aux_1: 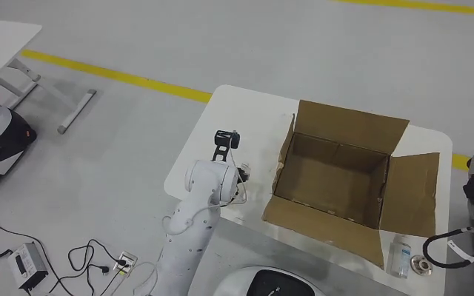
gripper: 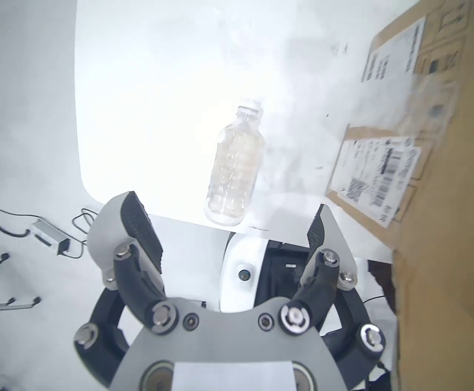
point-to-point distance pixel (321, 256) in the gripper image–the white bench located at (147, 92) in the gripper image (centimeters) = 32.6
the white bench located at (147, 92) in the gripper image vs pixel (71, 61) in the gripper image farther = pixel (71, 61) in the gripper image
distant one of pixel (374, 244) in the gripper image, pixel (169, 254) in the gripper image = pixel (169, 254) in the gripper image
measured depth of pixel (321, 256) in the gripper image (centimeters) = 8.4
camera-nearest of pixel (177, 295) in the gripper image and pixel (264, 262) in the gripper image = pixel (264, 262) in the gripper image
